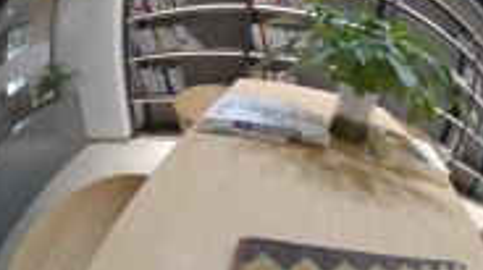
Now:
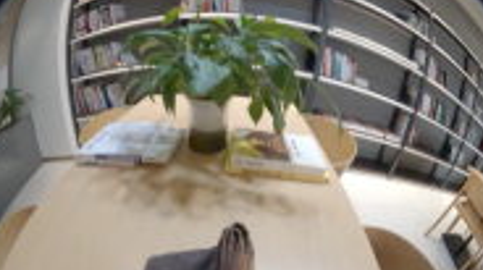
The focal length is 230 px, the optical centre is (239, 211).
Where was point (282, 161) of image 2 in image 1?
[423, 162]
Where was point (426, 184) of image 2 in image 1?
[468, 198]
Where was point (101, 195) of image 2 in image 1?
[263, 168]
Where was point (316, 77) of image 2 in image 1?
hidden
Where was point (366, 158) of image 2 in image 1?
hidden
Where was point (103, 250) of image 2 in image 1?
[310, 236]
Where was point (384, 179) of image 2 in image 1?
hidden
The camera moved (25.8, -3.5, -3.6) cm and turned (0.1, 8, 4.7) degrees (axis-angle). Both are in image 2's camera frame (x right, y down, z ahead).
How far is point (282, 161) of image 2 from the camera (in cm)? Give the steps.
Same point in image 1: (423, 162)
Lens distortion: too large to triangulate
Depth by eye ≈ 46.4 cm
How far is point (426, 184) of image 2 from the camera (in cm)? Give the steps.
Same point in image 1: (468, 198)
Lens distortion: too large to triangulate
Depth by eye ≈ 208.4 cm
